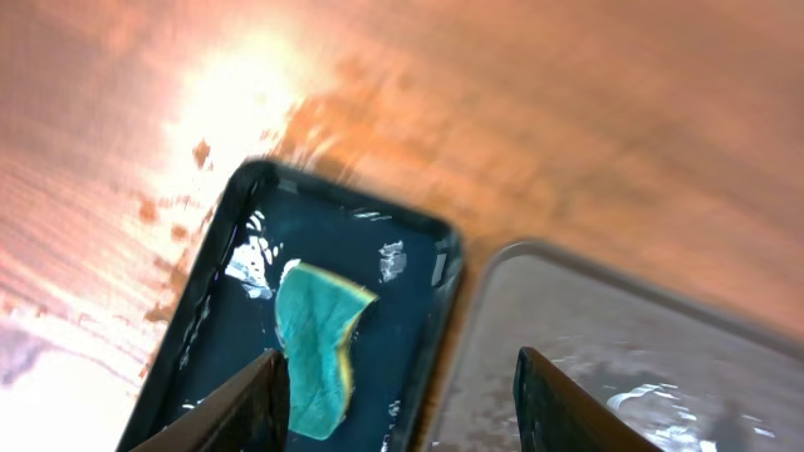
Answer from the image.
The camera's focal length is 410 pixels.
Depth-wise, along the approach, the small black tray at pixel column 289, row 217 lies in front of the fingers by 9.3 in.
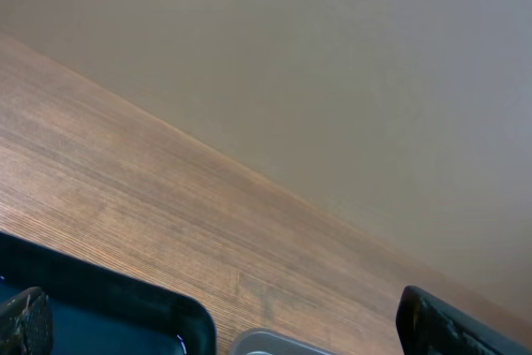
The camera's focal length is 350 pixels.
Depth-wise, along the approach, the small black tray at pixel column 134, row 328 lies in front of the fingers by 4.7 in.
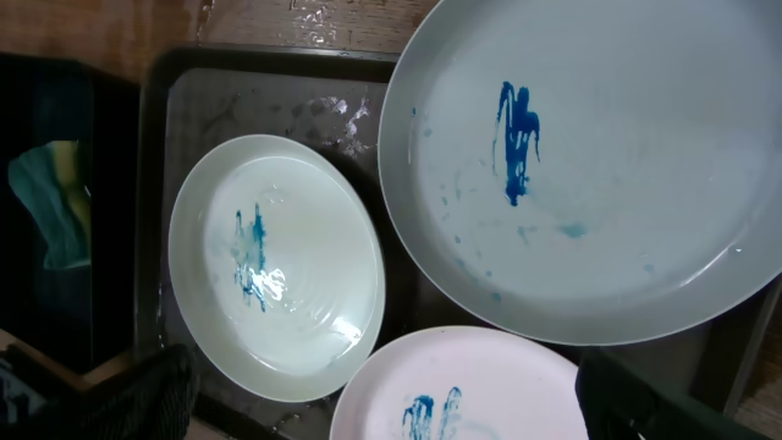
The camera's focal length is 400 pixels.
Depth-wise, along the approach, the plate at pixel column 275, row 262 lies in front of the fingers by 6.9 in.
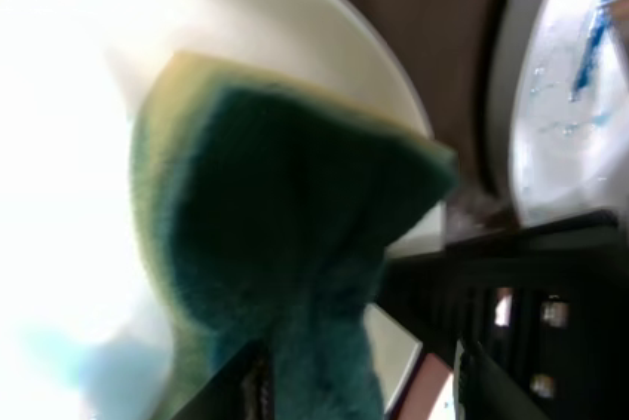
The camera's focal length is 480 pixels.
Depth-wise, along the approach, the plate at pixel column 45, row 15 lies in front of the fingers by 0.9 in.
